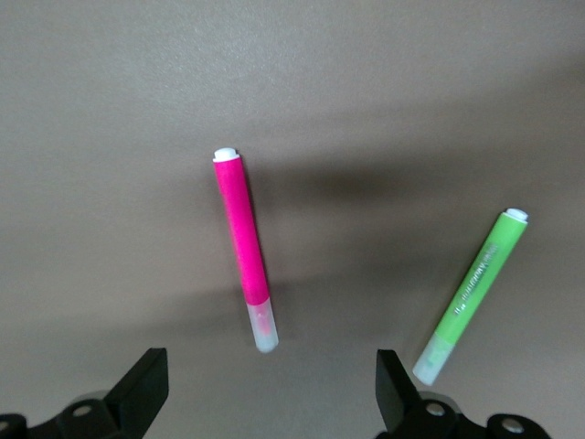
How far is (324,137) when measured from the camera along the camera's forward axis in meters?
0.200

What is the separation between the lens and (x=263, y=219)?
0.706 feet

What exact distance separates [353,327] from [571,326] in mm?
156

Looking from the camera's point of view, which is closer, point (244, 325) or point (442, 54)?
point (442, 54)

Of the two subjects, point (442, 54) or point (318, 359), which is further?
point (318, 359)

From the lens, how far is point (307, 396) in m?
0.256

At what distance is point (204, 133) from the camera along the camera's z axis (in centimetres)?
19.7

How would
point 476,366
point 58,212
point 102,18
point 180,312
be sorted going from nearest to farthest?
point 102,18 < point 58,212 < point 180,312 < point 476,366

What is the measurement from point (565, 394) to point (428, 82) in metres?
0.257

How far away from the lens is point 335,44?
184mm

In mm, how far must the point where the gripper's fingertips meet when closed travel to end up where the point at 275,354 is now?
88

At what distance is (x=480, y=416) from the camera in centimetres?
27.2

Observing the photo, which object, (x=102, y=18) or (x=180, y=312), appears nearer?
(x=102, y=18)

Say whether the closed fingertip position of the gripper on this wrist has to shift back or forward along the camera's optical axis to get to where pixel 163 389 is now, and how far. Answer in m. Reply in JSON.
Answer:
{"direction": "back", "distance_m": 0.018}

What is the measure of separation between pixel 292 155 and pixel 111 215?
0.372 feet

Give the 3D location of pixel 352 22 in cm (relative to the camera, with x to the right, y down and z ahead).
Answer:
(2.9, -10.3, 18.1)

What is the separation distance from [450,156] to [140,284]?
0.678 ft

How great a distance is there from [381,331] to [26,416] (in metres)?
0.263

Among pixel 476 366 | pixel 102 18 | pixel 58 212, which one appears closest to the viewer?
pixel 102 18

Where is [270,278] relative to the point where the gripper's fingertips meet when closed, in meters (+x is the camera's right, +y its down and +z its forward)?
(-0.006, -0.027, 0.065)

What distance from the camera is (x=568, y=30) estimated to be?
18.7 cm

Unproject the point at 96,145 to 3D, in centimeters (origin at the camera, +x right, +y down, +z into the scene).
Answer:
(-11.1, -4.3, 19.7)

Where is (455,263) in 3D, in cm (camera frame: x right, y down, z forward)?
(10.5, 2.6, 23.1)

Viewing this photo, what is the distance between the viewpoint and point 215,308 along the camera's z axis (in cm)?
23.3

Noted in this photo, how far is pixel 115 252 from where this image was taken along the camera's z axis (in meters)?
0.218

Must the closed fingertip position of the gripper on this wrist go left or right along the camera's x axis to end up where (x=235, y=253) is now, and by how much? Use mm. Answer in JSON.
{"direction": "left", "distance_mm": 27}

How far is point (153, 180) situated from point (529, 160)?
0.730ft
